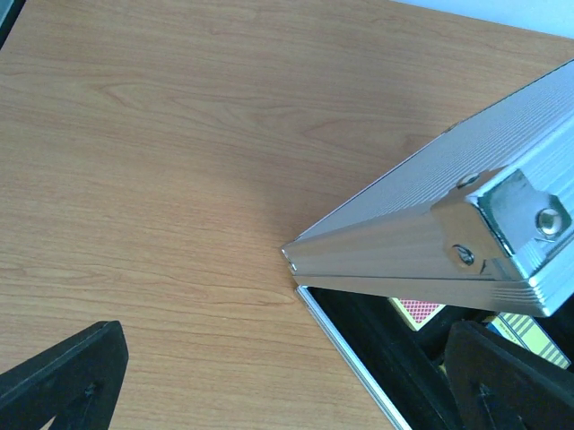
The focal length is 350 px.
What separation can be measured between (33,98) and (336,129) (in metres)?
0.296

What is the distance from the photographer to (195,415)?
0.262 m

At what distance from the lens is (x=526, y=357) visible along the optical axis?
0.070 meters

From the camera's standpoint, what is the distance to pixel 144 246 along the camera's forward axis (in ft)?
0.978

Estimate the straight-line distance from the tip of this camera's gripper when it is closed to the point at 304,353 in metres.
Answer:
0.206

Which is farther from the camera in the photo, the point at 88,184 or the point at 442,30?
the point at 442,30

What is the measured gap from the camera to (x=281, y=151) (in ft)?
1.124

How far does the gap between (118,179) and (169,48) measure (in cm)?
15.6

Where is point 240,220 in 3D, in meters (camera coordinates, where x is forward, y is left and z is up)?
(0.315, 0.038, -0.003)

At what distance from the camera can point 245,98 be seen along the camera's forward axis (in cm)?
35.8

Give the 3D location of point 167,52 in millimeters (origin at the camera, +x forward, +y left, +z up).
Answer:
(366, 122, 173)

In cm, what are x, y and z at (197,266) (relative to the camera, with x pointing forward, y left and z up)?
(29.8, 7.3, -4.2)

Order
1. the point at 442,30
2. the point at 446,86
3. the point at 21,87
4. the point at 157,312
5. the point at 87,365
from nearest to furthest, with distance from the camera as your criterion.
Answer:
the point at 87,365 → the point at 157,312 → the point at 21,87 → the point at 446,86 → the point at 442,30

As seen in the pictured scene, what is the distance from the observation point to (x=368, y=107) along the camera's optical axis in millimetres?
372

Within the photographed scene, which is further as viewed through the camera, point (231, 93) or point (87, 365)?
point (231, 93)

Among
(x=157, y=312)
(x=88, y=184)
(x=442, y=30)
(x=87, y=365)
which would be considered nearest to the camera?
(x=87, y=365)

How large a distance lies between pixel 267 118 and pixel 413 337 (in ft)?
0.792

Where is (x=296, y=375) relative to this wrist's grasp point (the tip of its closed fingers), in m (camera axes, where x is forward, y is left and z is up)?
(0.184, -0.010, -0.093)

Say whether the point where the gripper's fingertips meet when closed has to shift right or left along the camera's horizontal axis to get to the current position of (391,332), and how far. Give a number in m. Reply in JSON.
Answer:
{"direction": "right", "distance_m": 0.088}

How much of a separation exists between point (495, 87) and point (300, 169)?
0.854 feet

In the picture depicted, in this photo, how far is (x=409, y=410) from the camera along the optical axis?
266 mm

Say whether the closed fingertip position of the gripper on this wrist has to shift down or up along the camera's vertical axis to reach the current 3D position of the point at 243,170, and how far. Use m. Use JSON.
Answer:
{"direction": "up", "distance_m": 0.078}

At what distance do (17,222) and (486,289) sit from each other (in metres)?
0.343

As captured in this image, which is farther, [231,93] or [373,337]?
[231,93]

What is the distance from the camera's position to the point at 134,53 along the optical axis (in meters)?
0.361

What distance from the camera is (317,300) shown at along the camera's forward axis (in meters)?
0.287

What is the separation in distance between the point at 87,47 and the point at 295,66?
0.709 feet
